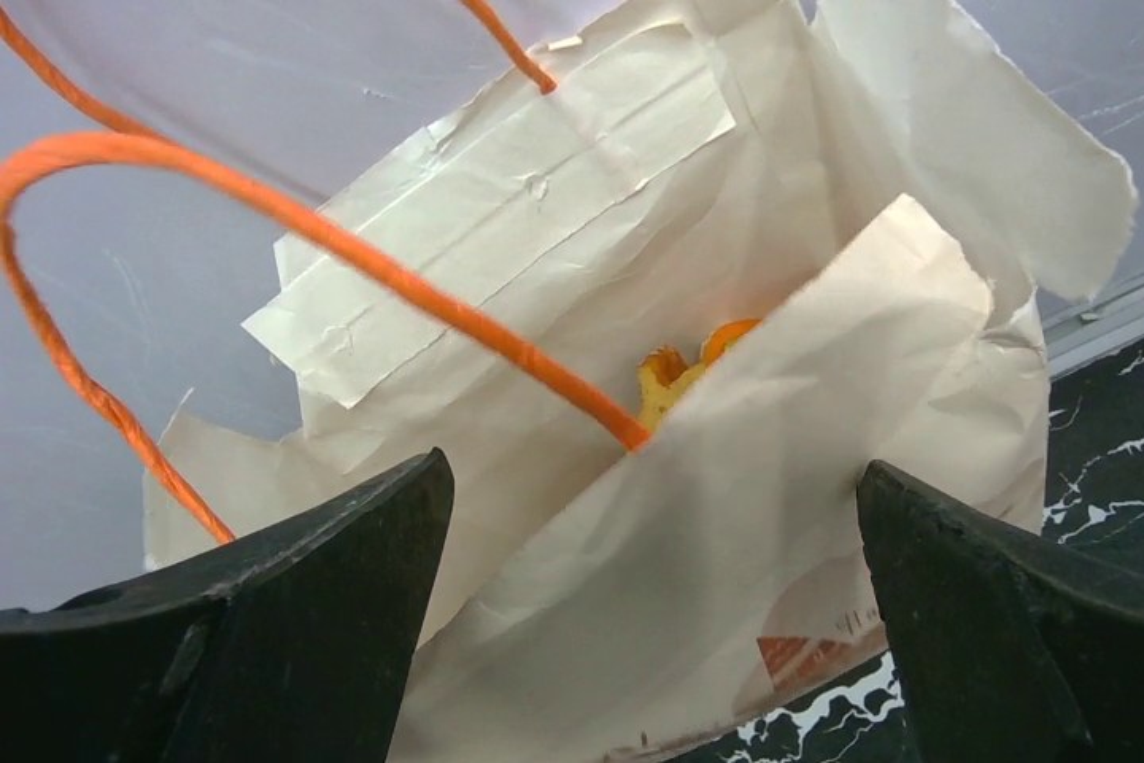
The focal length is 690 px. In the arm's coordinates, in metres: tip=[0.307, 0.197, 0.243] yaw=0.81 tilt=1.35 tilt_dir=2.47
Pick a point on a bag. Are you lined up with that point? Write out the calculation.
Bag: pixel (820, 175)
Spot straight below the gripper: (839, 618)
Error right in the image ≈ 0.038 m (measured parallel to the ground, though from here the point appears left of the landing spot)
Error up in the image ≈ 0.115 m
Image right, in the arm's axes = (cos(yaw), sin(yaw)) = (cos(0.81), sin(0.81)) = (0.689, 0.724)
Image up, in the arm's axes = (-sin(yaw), cos(yaw)) = (-0.724, 0.689)
Move = error right × image right + error up × image up = 0.038 × (0.689, 0.724) + 0.115 × (-0.724, 0.689) = (-0.057, 0.107) m
Goal = tip + move = (0.307, 0.197) + (-0.057, 0.107) = (0.250, 0.304) m
Distance to move = √((-0.057)² + 0.107²) = 0.121 m
Lined up (within 0.02 m)? 0.121 ≥ 0.02, so no
